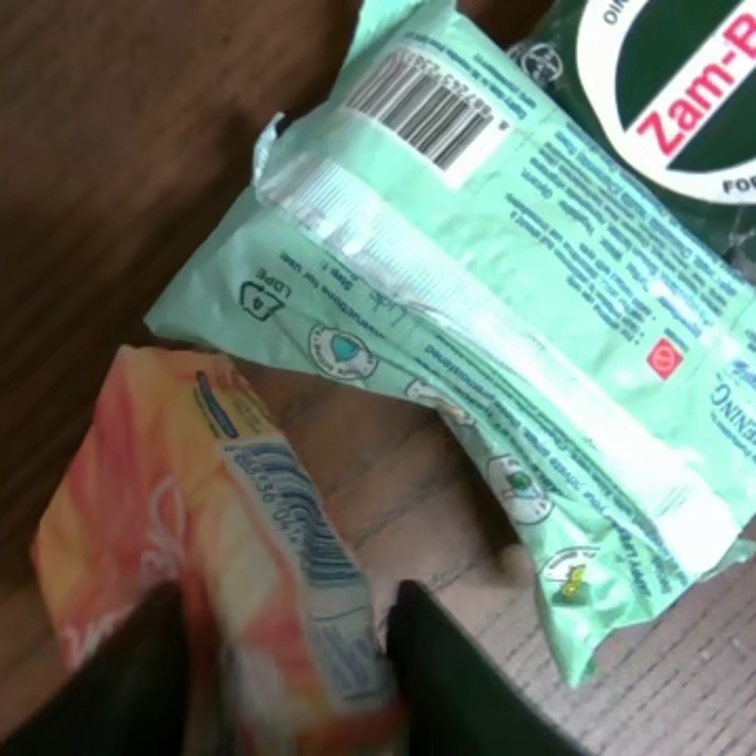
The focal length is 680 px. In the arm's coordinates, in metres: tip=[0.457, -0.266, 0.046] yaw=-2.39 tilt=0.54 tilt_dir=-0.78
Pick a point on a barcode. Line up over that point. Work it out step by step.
Barcode: pixel (408, 95)
Spot straight below the gripper: (273, 620)
Offset right in the image ≈ 0.021 m
Offset up in the image ≈ 0.082 m
Image right, in the arm's axes = (cos(yaw), sin(yaw)) = (cos(-2.39), sin(-2.39)) = (-0.731, -0.683)
Image up, in the arm's axes = (-sin(yaw), cos(yaw)) = (0.683, -0.731)
Move = offset right * image right + offset up * image up = 0.021 * (-0.731, -0.683) + 0.082 * (0.683, -0.731) = (0.041, -0.074) m
Target = tip + move = (0.457, -0.266) + (0.041, -0.074) = (0.498, -0.340) m
Distance to move = sqrt(0.041^2 + (-0.074)^2) = 0.085 m
Lined up to begin with (within 0.02 m)? 0.085 >= 0.02, so no
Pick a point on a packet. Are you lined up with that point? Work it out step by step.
Packet: pixel (446, 263)
Spot straight below the gripper: (273, 620)
Offset right in the image ≈ 0.026 m
Offset up in the image ≈ 0.054 m
Image right, in the arm's axes = (cos(yaw), sin(yaw)) = (cos(-2.39), sin(-2.39)) = (-0.731, -0.683)
Image up, in the arm's axes = (-sin(yaw), cos(yaw)) = (0.683, -0.731)
Move = offset right * image right + offset up * image up = 0.026 * (-0.731, -0.683) + 0.054 * (0.683, -0.731) = (0.018, -0.057) m
Target = tip + move = (0.457, -0.266) + (0.018, -0.057) = (0.475, -0.323) m
Distance to move = sqrt(0.018^2 + (-0.057)^2) = 0.060 m
Lined up (within 0.02 m)? 0.060 >= 0.02, so no
